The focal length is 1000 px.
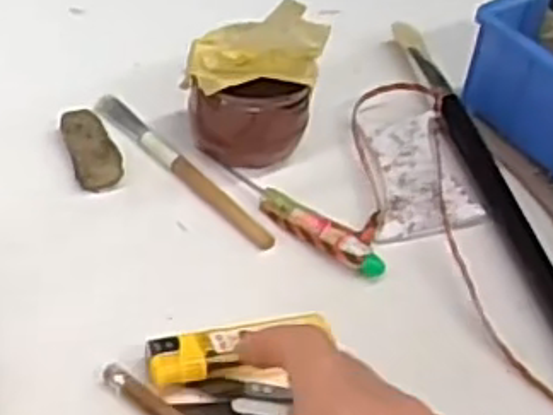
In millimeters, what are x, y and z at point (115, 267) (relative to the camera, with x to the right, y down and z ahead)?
(-73, 27, 451)

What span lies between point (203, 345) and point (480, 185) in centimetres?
18.4

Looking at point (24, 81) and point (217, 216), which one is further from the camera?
point (24, 81)

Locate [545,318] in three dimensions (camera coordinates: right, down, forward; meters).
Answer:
(0.122, 0.050, 0.457)

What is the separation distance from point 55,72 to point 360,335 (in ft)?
0.75

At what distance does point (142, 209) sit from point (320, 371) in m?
0.17

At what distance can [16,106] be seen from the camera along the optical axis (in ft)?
1.69

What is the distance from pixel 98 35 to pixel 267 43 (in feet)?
0.49

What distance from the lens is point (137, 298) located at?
0.44 metres

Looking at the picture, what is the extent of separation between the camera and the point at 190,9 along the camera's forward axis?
603mm

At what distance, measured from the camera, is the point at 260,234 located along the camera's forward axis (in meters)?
0.47

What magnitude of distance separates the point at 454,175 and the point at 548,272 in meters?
0.07

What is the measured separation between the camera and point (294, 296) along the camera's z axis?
0.45 metres

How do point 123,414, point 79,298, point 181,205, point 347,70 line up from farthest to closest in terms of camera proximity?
1. point 347,70
2. point 181,205
3. point 79,298
4. point 123,414

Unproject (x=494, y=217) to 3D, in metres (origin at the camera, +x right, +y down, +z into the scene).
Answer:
(0.108, 0.005, 0.498)

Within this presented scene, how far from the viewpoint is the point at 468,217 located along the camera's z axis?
1.615ft

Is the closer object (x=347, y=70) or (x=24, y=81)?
(x=24, y=81)

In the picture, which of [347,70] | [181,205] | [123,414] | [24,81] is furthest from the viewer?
[347,70]

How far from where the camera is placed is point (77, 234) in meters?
0.46

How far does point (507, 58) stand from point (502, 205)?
0.278 feet

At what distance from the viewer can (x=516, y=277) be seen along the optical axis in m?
0.47

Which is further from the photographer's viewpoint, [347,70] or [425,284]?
[347,70]

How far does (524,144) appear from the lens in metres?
0.54
